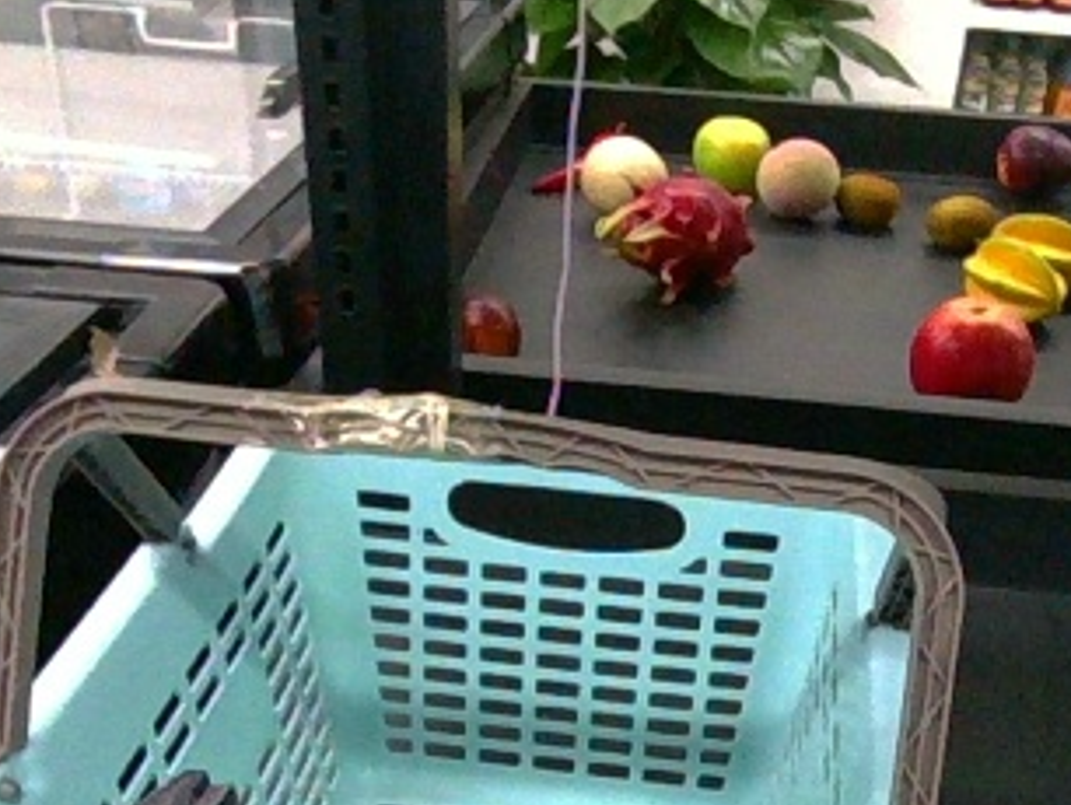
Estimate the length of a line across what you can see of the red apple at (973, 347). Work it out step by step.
Physical size ≈ 9.4 cm
Opposite edges: (911, 343), (1033, 352)
Apparent size = sqrt((1033 - 911)^2 + (352 - 343)^2) = 122 px
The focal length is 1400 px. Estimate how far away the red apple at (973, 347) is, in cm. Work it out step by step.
Depth = focal length * physical size / apparent size = 1400 * 9.4 / 122 = 107.9 cm
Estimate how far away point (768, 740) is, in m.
0.684
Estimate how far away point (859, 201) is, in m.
1.437
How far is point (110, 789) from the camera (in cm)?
47.8
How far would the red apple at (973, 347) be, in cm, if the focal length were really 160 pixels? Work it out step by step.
Depth = focal length * physical size / apparent size = 160 * 9.4 / 122 = 12.3 cm
